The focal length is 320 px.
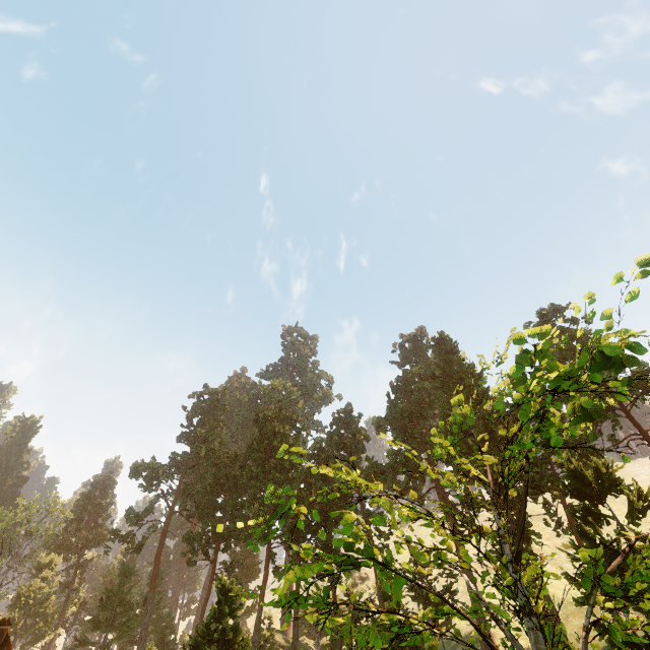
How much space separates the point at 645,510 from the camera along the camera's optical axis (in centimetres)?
1455

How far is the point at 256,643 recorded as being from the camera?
106 ft

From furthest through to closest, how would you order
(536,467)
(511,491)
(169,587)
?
(169,587) → (536,467) → (511,491)

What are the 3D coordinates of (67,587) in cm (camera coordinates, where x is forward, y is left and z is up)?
(4466, 3538, -3607)

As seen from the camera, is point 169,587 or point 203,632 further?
point 169,587

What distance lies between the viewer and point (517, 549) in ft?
26.4

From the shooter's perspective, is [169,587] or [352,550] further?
[169,587]

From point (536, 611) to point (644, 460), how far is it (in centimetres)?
10650

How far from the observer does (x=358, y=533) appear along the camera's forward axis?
734cm

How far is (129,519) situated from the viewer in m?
41.5

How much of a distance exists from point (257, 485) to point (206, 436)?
14715 mm

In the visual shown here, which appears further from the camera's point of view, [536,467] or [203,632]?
[536,467]

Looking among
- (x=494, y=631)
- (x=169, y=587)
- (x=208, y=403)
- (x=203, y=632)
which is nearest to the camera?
(x=203, y=632)

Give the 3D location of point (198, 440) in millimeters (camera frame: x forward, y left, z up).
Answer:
(53281, 20730, -18898)

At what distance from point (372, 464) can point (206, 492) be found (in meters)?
21.8

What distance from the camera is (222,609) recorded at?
1772 cm

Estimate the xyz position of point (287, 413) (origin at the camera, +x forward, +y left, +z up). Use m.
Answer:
(48.94, 5.58, -13.38)

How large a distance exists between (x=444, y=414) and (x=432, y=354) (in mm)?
21434

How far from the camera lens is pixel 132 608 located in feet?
133

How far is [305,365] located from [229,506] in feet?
117

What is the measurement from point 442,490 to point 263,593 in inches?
892

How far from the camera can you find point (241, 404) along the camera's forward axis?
240ft

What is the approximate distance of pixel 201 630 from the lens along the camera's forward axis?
55.1ft
